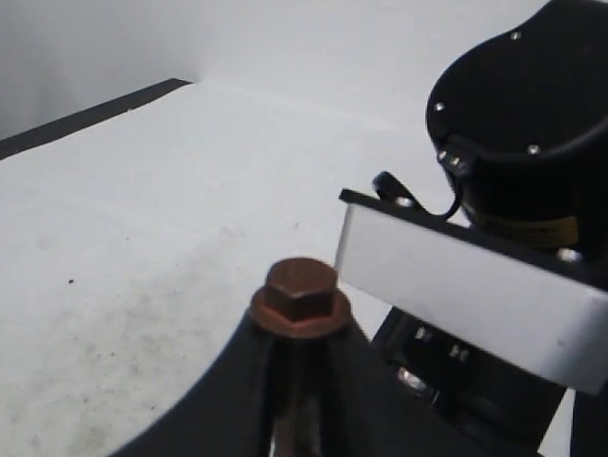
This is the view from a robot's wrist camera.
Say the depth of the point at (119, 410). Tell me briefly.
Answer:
Around 33.6 centimeters.
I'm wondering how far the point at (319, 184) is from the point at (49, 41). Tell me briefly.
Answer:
approx 69.0 centimeters
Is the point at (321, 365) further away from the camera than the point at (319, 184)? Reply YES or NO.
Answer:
NO
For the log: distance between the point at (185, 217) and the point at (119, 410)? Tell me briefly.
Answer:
Looks like 22.7 centimeters.
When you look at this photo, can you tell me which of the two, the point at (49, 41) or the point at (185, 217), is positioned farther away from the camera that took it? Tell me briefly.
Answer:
That's the point at (49, 41).
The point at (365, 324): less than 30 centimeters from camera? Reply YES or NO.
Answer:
NO
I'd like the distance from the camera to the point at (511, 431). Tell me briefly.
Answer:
Looks like 16.7 centimeters.
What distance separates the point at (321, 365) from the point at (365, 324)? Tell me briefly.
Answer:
32.2 centimeters or so.
